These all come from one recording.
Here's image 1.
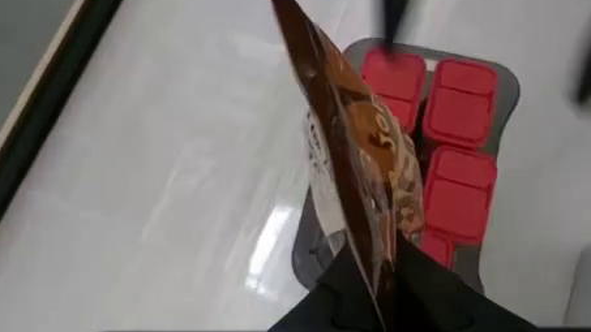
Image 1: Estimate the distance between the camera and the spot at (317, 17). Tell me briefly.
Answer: 42.3 centimeters from the camera.
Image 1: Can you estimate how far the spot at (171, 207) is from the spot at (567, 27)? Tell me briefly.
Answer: Estimated: 41.6 centimeters.
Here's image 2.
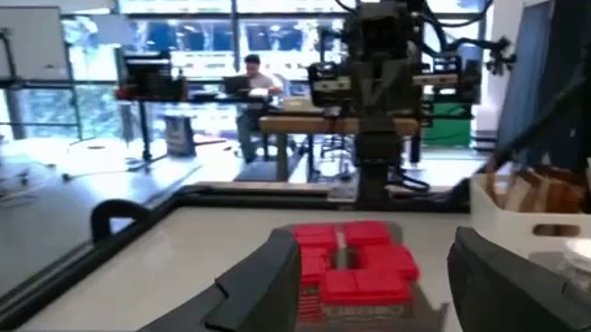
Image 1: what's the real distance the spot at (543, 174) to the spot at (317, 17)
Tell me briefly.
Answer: Approximately 26.2 centimeters.
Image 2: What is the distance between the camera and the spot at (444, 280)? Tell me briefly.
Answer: The spot at (444, 280) sits about 48.5 centimeters away.
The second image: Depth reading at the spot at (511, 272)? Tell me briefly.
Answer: Its depth is about 7.4 centimeters.
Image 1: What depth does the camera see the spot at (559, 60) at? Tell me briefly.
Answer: Maybe 38.7 centimeters.
